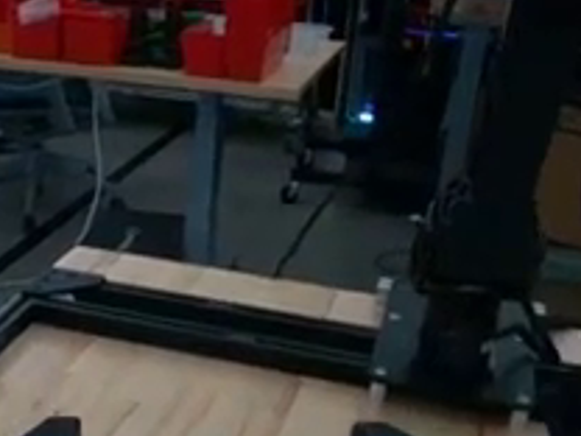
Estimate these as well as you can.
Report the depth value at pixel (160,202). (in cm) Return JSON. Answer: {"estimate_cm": 404.6}
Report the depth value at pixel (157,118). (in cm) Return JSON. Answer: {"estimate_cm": 542.6}
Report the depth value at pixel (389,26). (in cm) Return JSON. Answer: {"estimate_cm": 403.8}
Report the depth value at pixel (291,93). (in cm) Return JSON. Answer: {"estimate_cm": 239.0}
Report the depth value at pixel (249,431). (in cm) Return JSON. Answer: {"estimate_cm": 68.5}
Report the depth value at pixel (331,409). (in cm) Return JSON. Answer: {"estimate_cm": 72.9}
